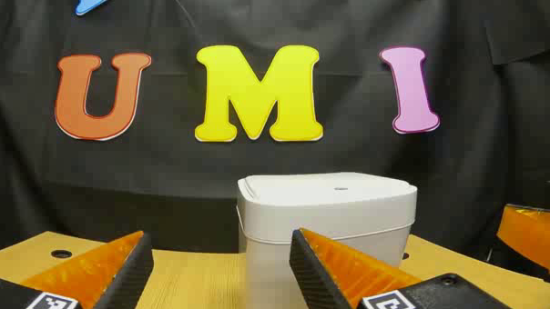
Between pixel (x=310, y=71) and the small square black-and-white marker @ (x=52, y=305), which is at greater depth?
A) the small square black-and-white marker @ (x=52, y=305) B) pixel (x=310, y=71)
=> B
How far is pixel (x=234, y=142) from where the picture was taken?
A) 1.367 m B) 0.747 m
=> B
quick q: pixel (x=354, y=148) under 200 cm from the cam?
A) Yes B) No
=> A
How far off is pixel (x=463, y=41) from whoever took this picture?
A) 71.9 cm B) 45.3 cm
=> A
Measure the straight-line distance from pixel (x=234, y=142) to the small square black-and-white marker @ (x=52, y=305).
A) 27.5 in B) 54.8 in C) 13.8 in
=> A
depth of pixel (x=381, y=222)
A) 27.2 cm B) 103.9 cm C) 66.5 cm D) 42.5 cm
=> A
